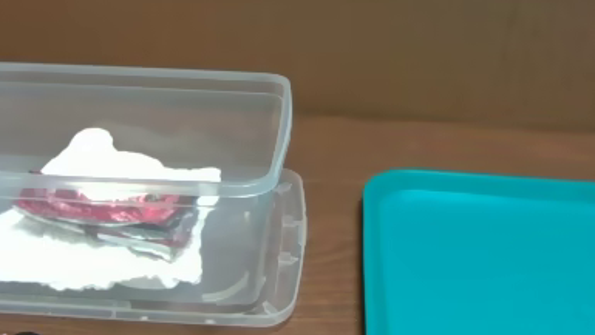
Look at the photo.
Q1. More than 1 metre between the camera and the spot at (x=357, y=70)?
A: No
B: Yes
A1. A

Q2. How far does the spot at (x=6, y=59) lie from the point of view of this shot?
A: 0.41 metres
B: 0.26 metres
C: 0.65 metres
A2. C

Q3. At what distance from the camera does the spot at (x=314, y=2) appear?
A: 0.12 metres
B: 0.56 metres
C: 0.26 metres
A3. B

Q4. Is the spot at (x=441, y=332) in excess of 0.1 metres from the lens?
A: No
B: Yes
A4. B

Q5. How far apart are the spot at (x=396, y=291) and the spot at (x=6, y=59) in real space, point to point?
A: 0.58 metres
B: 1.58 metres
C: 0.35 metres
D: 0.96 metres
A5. A

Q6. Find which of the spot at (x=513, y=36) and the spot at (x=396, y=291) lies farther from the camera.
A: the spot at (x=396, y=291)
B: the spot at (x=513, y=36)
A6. B

